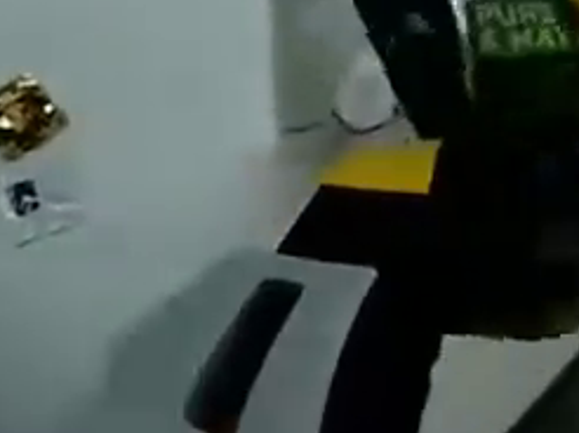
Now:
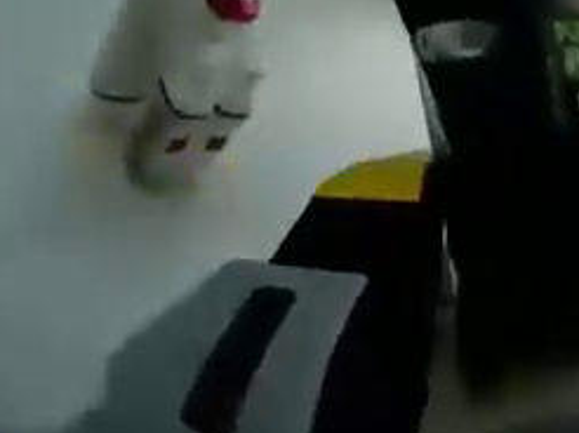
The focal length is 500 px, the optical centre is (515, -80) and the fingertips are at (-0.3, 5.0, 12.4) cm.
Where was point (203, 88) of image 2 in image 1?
[372, 98]
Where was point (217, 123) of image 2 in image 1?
[403, 127]
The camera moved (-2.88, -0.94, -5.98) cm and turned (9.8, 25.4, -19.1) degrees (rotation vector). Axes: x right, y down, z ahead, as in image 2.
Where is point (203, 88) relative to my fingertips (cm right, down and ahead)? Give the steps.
In image 1: (372, 98)
Lens distortion: too large to triangulate
Depth ≈ 22.1 cm
Right of the camera ≈ -16.9 cm
Down from the camera ≈ 9.1 cm
Offset = (right, down, depth) - fingertips = (-16.9, 9.1, 22.1) - (-0.3, 5.0, 12.4) = (-16.6, 4.1, 9.7) cm
Is that point where the fingertips would close? no
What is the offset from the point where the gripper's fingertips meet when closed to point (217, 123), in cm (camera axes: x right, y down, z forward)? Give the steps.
In image 1: (403, 127)
Lens distortion: too large to triangulate
Depth ≈ 24.4 cm
Right of the camera ≈ -17.9 cm
Down from the camera ≈ 12.3 cm
Offset = (right, down, depth) - fingertips = (-17.9, 12.3, 24.4) - (-0.3, 5.0, 12.4) = (-17.6, 7.3, 12.0) cm
Is that point where the fingertips would close? no
